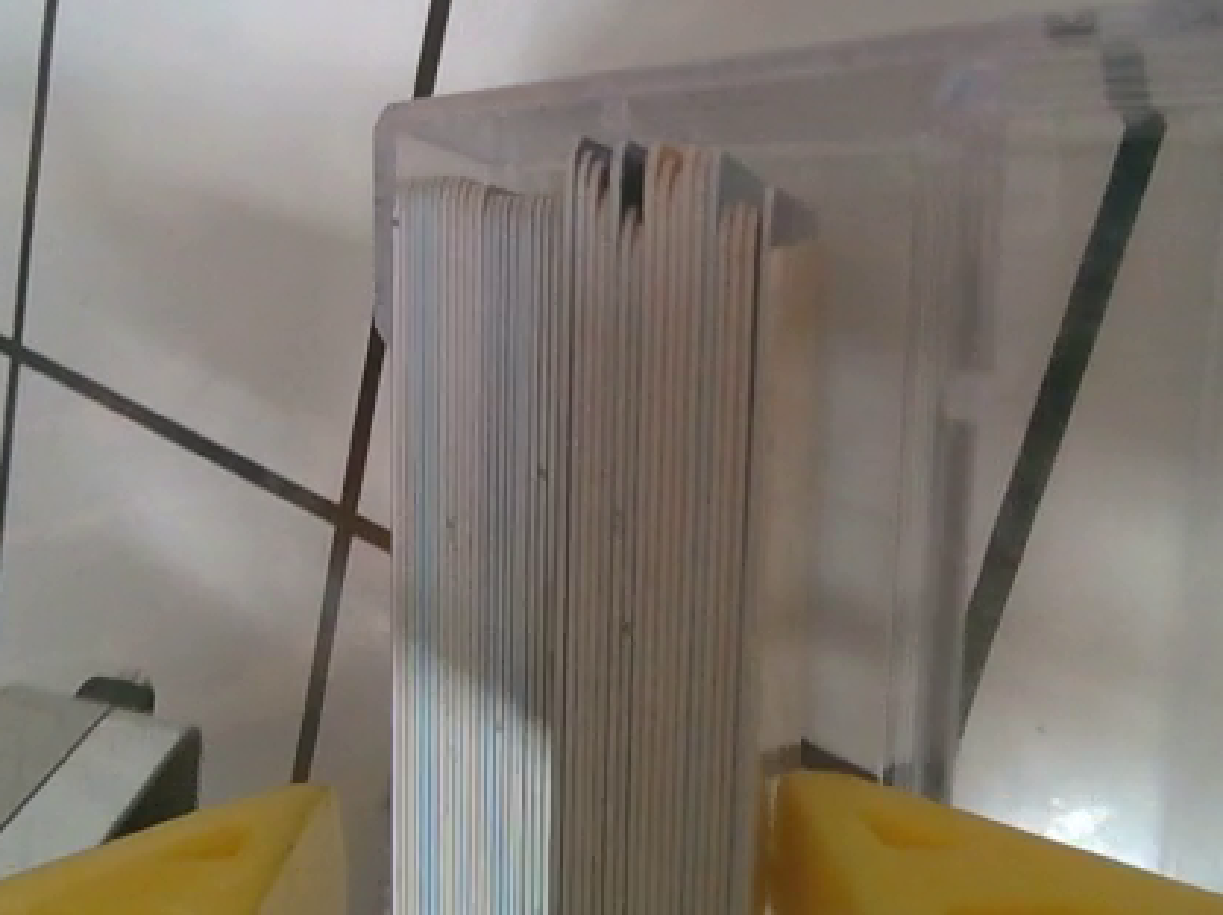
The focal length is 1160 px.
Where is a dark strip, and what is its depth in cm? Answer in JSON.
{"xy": [1089, 303], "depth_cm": 12.7}
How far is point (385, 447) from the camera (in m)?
0.188
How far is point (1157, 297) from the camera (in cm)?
12.3
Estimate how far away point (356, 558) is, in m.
0.195
